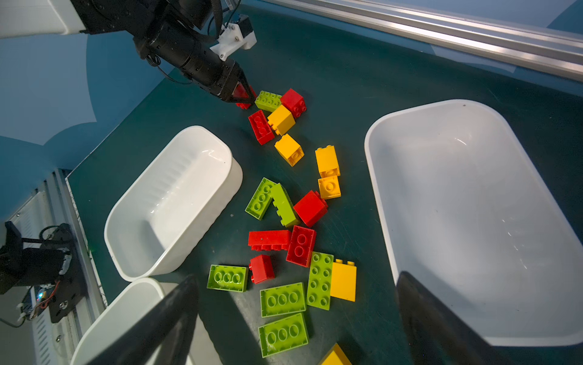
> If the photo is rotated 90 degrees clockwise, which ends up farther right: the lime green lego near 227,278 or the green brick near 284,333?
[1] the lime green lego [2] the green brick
1
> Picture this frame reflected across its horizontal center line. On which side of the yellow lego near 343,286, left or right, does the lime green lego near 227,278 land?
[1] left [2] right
1
